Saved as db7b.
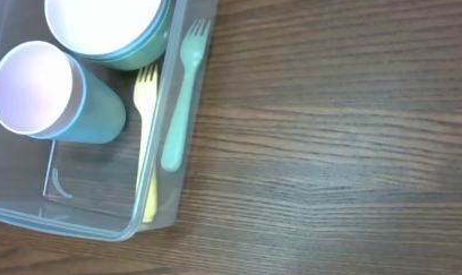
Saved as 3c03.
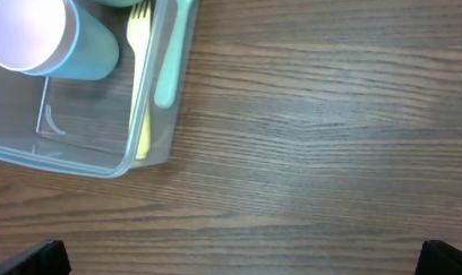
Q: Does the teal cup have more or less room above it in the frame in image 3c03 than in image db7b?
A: less
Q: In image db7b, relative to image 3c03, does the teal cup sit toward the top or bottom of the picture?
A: bottom
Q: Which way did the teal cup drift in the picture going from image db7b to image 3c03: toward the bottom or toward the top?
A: toward the top
